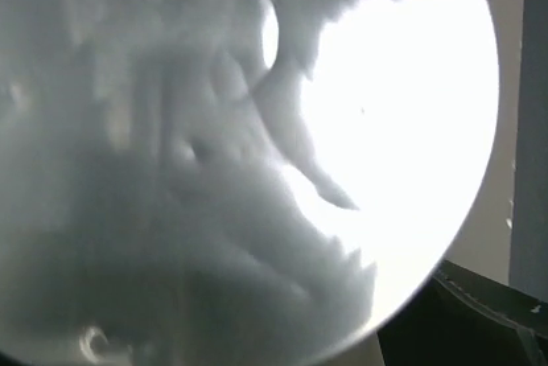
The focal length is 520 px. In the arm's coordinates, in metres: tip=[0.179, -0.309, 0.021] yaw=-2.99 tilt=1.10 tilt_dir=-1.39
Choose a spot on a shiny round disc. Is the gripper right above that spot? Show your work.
Shiny round disc: pixel (176, 94)
Going straight down, the gripper lands at: (210, 237)
Offset right in the image ≈ 0.001 m
Offset up in the image ≈ 0.009 m
Image right, in the arm's axes = (cos(yaw), sin(yaw)) = (cos(-2.99), sin(-2.99)) = (-0.989, -0.151)
Image up, in the arm's axes = (-sin(yaw), cos(yaw)) = (0.151, -0.989)
Move = offset right × image right + offset up × image up = 0.001 × (-0.989, -0.151) + 0.009 × (0.151, -0.989) = (0.000, -0.009) m
Goal = tip + move = (0.179, -0.309) + (0.000, -0.009) = (0.179, -0.318) m
Distance to move = √(0.000² + (-0.009)²) = 0.009 m
Lined up (within 0.02 m)? 0.009 < 0.02, so yes
